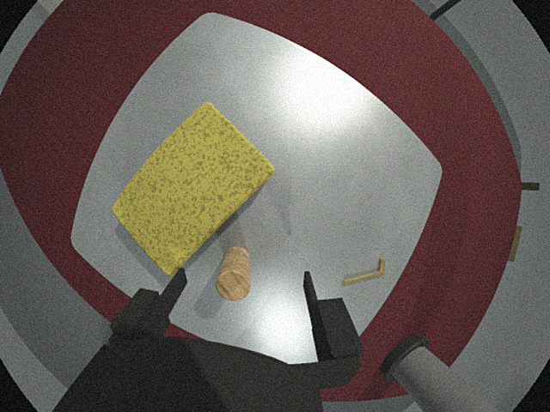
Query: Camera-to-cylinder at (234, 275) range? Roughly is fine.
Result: Somewhere near 102 millimeters.
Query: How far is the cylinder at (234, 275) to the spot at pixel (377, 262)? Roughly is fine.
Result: I'd say 146 millimeters.
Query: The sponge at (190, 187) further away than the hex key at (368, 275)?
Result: No
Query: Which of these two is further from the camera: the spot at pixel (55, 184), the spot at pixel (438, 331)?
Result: The spot at pixel (438, 331), I'd say.
